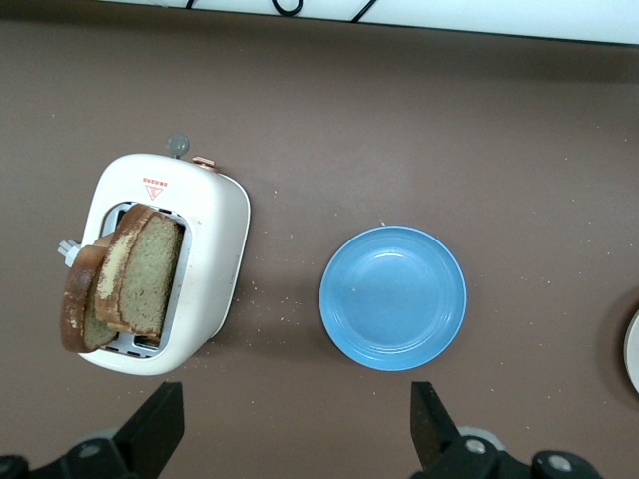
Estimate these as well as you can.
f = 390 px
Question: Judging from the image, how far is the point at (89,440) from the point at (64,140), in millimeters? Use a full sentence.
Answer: The direct distance between the point at (89,440) and the point at (64,140) works out to 546 mm.

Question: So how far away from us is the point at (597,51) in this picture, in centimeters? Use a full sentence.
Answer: Along the camera's viewing axis, the point at (597,51) is 53.0 cm out.

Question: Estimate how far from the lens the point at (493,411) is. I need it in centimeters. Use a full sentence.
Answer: Relative to the camera, the point at (493,411) sits at a depth of 55.5 cm.

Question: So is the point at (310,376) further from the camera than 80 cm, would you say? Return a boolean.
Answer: False

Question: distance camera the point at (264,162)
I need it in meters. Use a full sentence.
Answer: The z-distance from the camera to the point at (264,162) is 0.532 m.

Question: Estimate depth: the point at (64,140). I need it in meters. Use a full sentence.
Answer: Measured from the camera, the point at (64,140) is 0.526 m away.

